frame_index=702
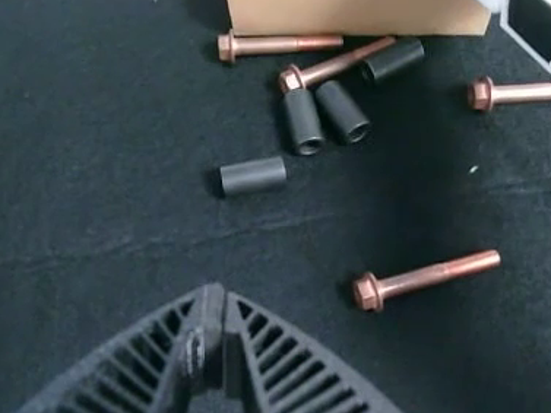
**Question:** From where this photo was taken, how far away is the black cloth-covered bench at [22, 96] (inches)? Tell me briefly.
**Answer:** Maybe 14.8 inches.

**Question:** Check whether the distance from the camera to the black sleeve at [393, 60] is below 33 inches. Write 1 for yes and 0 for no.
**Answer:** 1

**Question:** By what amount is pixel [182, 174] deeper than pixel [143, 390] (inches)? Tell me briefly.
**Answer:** 10.0 inches behind.

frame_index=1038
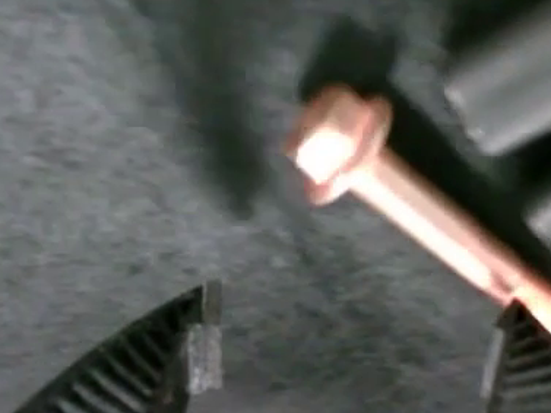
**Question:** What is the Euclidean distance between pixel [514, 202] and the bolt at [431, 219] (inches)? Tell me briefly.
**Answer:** The distance is about 0.7 inches.

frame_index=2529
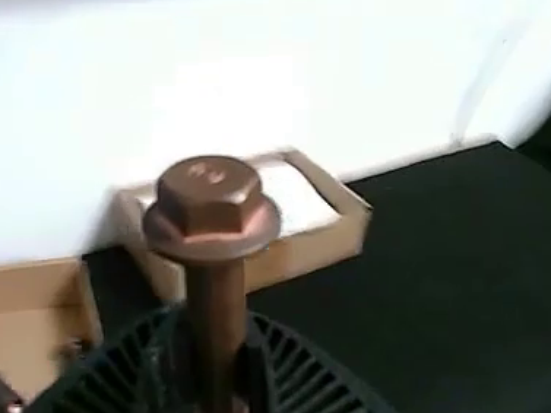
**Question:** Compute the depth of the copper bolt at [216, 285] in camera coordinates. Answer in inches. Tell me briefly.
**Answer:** 4.3 inches or so.

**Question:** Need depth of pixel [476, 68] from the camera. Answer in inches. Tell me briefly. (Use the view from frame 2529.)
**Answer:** The camera is 27.9 inches from pixel [476, 68].

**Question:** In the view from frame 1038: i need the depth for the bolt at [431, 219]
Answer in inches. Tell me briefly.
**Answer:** Depth: 4.5 inches.

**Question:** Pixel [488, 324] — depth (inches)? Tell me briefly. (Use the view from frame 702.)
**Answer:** Pixel [488, 324] sits about 12.6 inches away.

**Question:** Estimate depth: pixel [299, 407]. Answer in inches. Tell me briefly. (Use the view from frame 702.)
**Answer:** About 3.8 inches.

